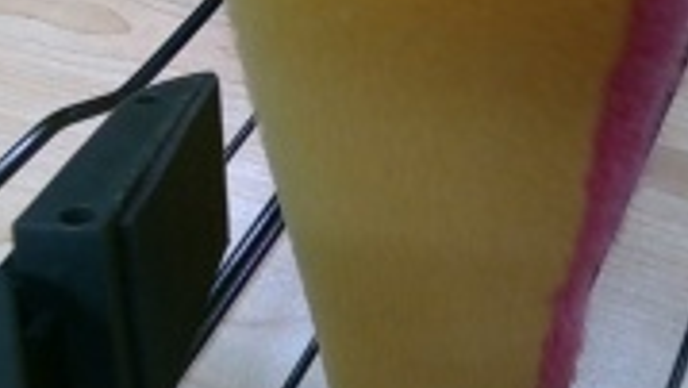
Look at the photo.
[request] Which one is more distant from the lens: the spot at 317,366 or the sponge at 459,32?
[reply] the spot at 317,366
[request] Tell me which of the spot at 290,378 and the spot at 532,247 sits nearer to the lens.
[reply] the spot at 532,247
[request] Where along the depth axis is the spot at 670,332, counting from the camera, in cm? Round it.
[reply] ~17 cm
[request] Distance from the spot at 290,378 to the sponge at 459,32, in cm? Round it.
[reply] ~13 cm
[request] What depth does the camera see the spot at 359,236 at, in cm? Round it.
[reply] ~7 cm
[request] Between the spot at 532,247 and the spot at 317,366, what's the distance, in cm? Round it.
[reply] ~11 cm
